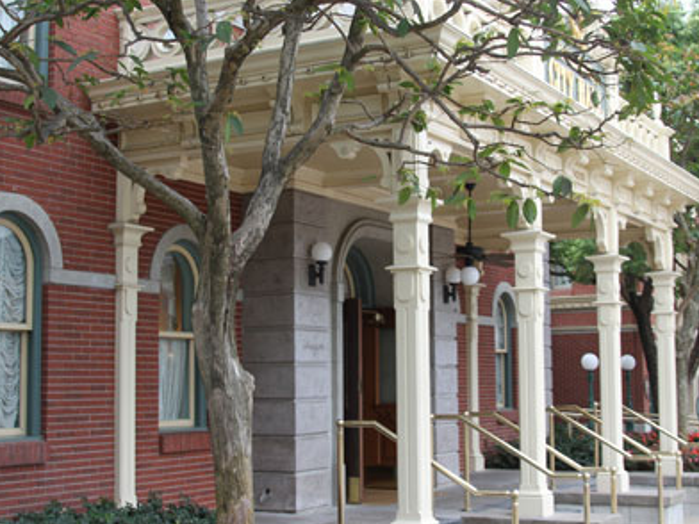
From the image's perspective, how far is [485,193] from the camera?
14163 millimetres

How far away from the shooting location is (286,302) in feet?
41.8

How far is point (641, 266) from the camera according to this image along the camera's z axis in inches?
836

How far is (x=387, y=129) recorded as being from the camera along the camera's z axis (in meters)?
9.49

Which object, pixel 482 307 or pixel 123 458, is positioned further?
pixel 482 307

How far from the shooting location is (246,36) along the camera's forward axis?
6979mm

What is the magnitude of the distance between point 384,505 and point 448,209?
4717 millimetres

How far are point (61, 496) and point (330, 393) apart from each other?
12.7ft

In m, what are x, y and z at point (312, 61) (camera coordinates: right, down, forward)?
(-0.31, -1.73, 9.39)

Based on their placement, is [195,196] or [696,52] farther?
[696,52]

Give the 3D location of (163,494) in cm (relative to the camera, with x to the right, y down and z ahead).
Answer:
(-196, 244, 1158)

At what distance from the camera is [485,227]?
57.7 feet

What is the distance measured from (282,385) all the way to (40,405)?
313 cm

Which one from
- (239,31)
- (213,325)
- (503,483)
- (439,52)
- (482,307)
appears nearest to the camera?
(213,325)

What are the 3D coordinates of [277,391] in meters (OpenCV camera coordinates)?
(-0.83, 1.49, 12.65)

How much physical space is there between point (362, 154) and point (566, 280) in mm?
21873

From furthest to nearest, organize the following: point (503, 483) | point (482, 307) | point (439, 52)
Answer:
point (482, 307)
point (503, 483)
point (439, 52)

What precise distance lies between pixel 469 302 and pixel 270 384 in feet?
18.8

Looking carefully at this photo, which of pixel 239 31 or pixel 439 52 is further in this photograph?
pixel 239 31

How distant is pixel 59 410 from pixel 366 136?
12.8 feet

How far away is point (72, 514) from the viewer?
31.4 feet

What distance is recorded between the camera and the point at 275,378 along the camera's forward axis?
41.7 feet

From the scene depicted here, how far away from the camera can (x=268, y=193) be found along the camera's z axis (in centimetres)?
719
